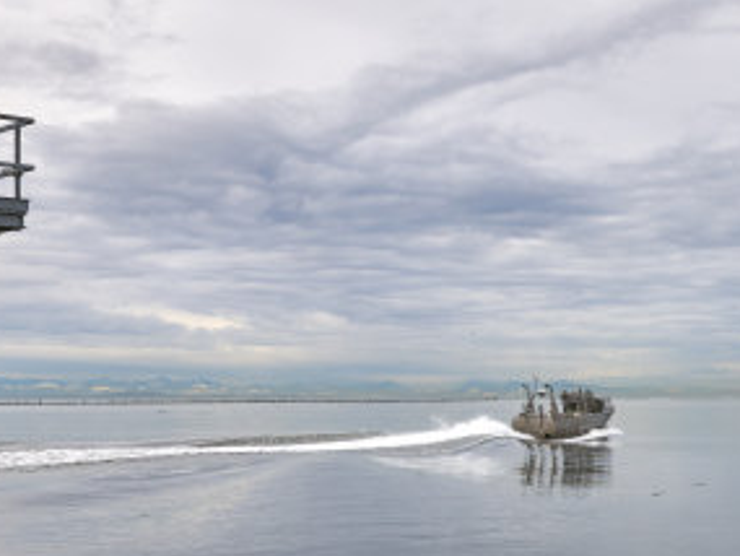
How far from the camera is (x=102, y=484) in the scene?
169 ft

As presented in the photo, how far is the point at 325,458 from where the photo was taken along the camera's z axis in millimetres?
72500

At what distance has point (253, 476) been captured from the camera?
56.2 metres

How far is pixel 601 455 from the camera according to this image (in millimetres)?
73757

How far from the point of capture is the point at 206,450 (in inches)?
3147

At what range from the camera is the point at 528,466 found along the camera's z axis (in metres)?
64.2
